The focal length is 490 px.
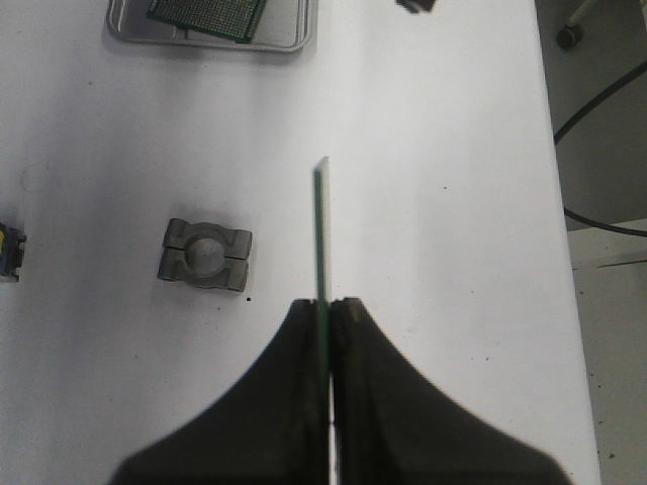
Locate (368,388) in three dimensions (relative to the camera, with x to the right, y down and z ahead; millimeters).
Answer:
(7, 27, 79)

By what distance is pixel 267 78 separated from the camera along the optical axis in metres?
0.361

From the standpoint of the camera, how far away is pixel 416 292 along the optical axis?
318 mm

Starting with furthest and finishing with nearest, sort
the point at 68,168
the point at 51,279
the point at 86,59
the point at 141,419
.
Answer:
the point at 86,59
the point at 68,168
the point at 51,279
the point at 141,419

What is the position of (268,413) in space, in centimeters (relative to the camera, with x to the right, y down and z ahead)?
(-0.8, 2.7, 7.0)

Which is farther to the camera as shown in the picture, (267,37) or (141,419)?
(267,37)

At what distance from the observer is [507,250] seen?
1.086ft

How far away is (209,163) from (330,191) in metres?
0.084

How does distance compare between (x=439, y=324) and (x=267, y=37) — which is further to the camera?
(x=267, y=37)

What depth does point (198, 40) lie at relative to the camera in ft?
1.189

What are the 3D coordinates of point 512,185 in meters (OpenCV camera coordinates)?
(0.131, -0.024, 0.346)

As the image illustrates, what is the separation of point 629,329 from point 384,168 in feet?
1.727

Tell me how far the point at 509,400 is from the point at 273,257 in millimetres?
168

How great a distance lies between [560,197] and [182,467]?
1.143 ft

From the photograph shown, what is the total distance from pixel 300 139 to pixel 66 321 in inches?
7.36

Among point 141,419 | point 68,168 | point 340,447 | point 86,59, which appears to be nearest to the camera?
point 340,447

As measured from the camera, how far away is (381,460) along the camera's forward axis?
6.4cm

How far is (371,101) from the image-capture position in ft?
1.183

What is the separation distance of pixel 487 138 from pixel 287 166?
0.145 m

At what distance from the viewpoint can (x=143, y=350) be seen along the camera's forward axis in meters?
0.296

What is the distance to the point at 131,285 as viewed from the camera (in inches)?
12.11

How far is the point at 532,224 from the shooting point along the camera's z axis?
338mm

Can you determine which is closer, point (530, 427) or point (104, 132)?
point (530, 427)
